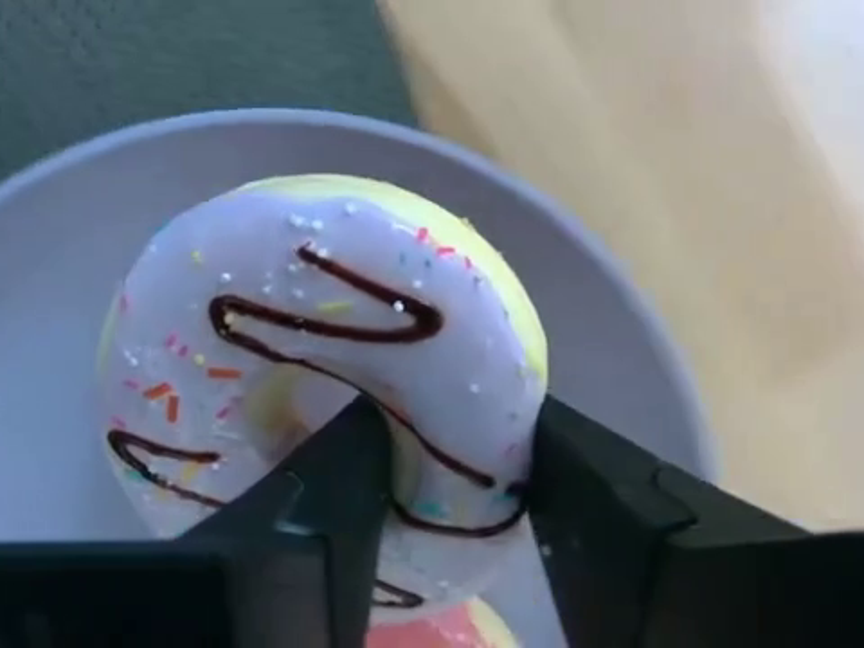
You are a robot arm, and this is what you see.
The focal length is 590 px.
Question: Am I supposed to move up or down in my camera frame to point at the white-iced sprinkled donut at (321, 360)?
Answer: up

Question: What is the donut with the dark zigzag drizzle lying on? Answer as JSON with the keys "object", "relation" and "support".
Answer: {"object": "donut", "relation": "on", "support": "plate"}

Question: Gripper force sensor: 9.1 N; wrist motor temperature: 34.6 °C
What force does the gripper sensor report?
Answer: The gripper force sensor reports 9.1 N.

Question: Hey, is the white sprinkled donut at (454, 458) within 0.4 inches of your fingertips right now? Yes or no?
Answer: no

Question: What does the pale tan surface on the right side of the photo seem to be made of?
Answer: It seems to be made of light-coloured wood.

Question: lateral offset of the white-iced sprinkled donut at (321, 360) from the end effector's fingertips. Report lengths in inches. Round it. Count right as positive.
Answer: -1

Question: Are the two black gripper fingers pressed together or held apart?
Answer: The two gripper fingers are held apart.

